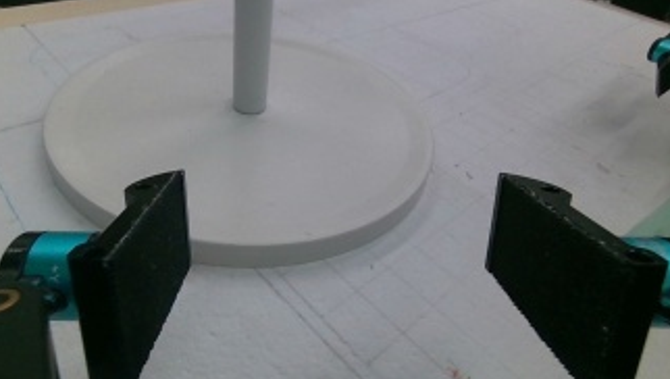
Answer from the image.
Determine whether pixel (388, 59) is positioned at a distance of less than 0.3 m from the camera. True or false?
false
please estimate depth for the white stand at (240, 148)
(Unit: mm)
~223 mm
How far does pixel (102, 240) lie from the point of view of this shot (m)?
~0.070 m
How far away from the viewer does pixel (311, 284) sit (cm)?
~18.1 cm
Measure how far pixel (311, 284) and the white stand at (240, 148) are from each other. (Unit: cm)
~8.1 cm
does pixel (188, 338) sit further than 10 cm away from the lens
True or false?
true
